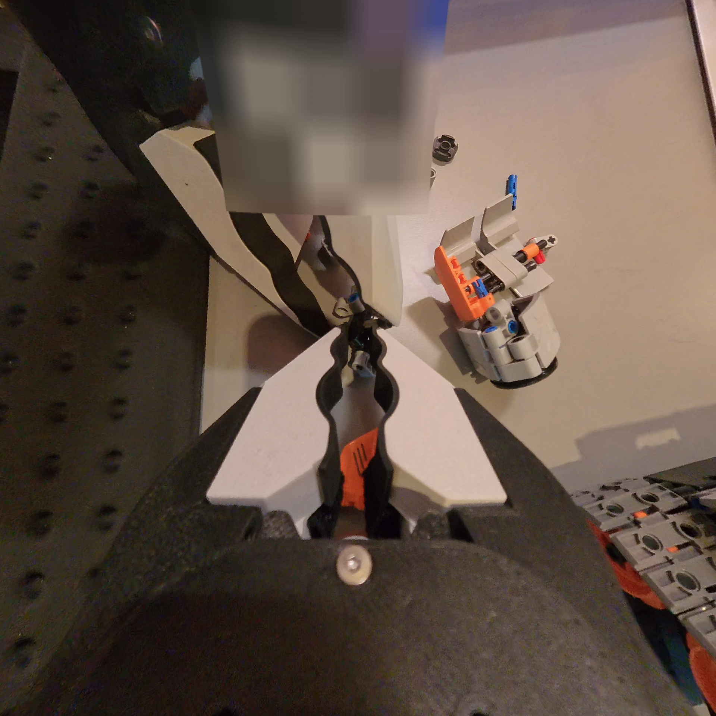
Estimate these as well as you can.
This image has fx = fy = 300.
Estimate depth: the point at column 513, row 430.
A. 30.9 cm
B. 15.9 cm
B
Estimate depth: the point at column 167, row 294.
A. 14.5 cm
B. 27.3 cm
A
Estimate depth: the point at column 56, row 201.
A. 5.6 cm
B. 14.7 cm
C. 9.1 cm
B
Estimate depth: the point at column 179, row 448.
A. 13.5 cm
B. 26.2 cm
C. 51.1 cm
A
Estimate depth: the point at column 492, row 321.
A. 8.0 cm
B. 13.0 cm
B
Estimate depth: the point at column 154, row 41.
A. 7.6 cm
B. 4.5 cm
A
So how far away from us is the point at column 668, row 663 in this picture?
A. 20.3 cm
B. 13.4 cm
B
